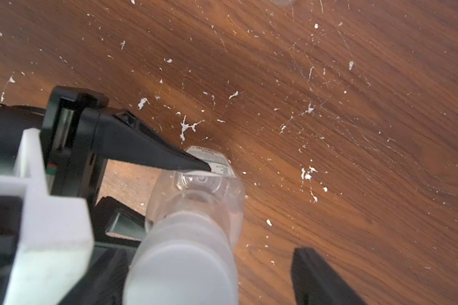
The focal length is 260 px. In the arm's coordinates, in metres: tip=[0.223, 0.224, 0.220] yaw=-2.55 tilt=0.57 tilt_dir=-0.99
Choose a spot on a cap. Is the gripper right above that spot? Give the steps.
Cap: pixel (179, 283)
Going straight down, the gripper lands at: (201, 262)
Gap right in the picture: about -0.007 m
Gap up in the picture: about -0.001 m
Picture right, in the arm's axes = (cos(yaw), sin(yaw)) = (cos(-2.55), sin(-2.55)) = (-0.830, -0.558)
Picture up, in the arm's axes = (-sin(yaw), cos(yaw)) = (0.558, -0.830)
Move = gap right * picture right + gap up * picture up = -0.007 * (-0.830, -0.558) + (-0.001) * (0.558, -0.830) = (0.005, 0.005) m
Goal = tip + move = (0.223, 0.224) + (0.005, 0.005) = (0.228, 0.229) m
Length of the move = sqrt(0.005^2 + 0.005^2) = 0.007 m
Lined up (within 0.02 m)? 0.007 < 0.02, so yes
